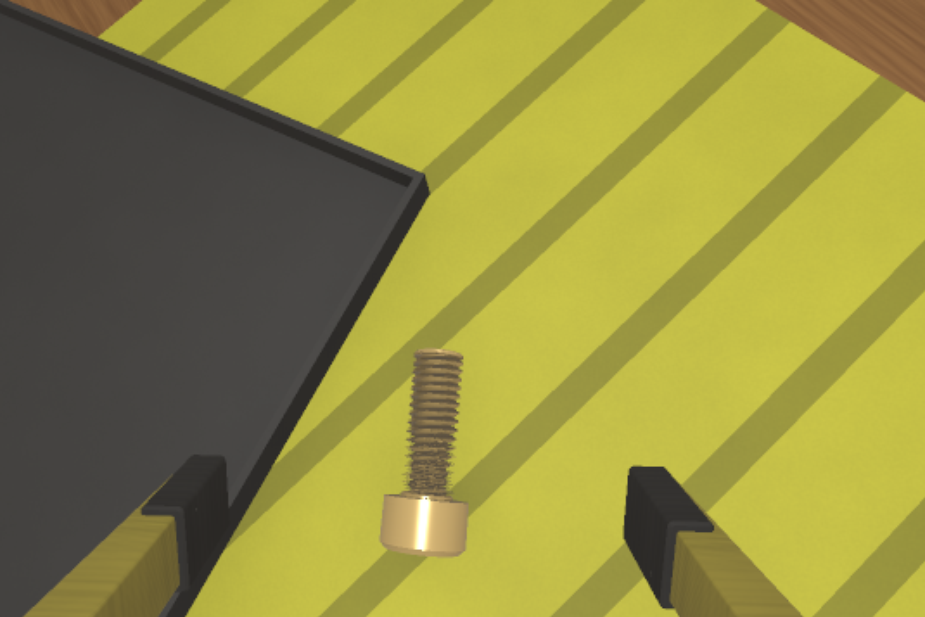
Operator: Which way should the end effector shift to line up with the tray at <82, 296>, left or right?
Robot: Left.
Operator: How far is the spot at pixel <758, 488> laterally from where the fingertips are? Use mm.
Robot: Right: 72 millimetres.
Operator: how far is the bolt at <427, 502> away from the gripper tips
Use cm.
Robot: 0.5 centimetres.
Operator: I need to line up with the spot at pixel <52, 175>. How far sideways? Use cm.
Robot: Left: 11.6 centimetres.
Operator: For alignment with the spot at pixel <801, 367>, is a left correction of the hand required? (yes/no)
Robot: No.
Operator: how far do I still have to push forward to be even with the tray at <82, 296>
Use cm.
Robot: 5.3 centimetres.
